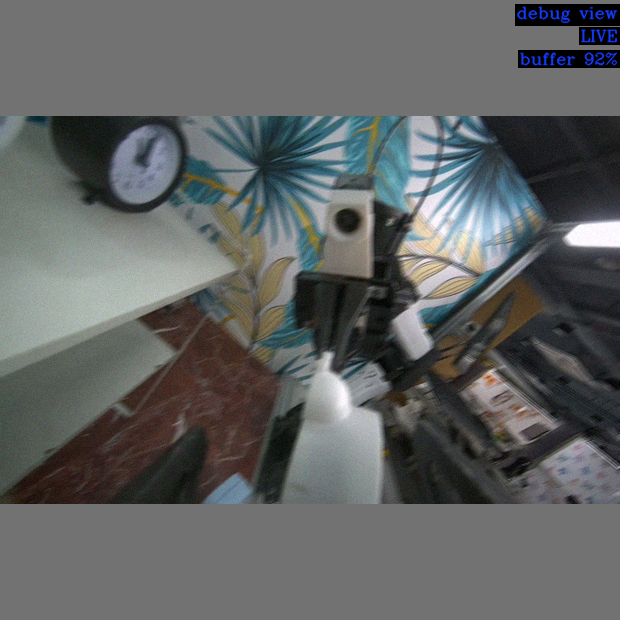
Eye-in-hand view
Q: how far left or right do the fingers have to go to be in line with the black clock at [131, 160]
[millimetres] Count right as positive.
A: -148
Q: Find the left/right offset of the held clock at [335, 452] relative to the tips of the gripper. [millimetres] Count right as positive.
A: 12
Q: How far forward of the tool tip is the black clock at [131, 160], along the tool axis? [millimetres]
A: 151
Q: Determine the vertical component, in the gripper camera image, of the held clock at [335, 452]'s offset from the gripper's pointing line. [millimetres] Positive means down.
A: 14
